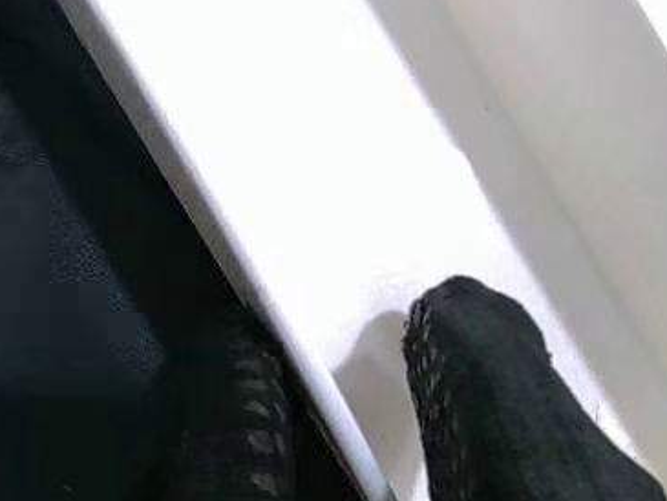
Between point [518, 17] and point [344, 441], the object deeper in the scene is point [518, 17].
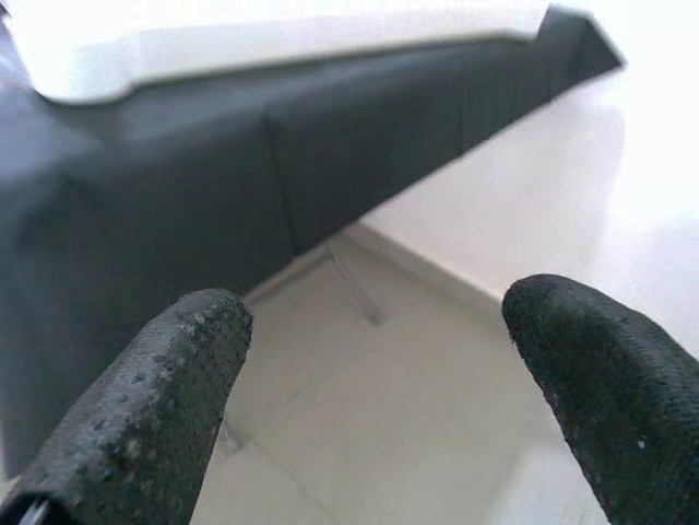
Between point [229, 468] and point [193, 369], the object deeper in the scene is point [229, 468].
